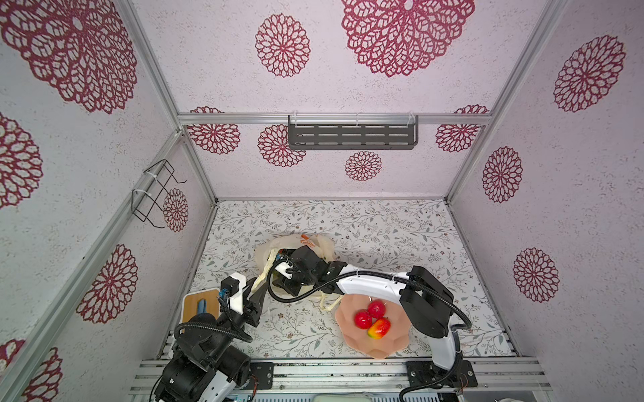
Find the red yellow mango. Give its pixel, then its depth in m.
(380, 328), 0.803 m
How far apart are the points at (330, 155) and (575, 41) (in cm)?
79.3
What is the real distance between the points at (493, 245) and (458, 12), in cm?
79.6
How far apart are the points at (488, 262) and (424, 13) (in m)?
0.911
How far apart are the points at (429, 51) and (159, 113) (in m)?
0.921
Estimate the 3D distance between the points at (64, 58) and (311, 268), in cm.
72.7
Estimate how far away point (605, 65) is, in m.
0.592
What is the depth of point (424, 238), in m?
1.089
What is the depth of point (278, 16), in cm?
71.9
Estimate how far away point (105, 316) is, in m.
0.653
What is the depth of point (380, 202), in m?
1.232
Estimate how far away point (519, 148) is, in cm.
85.7
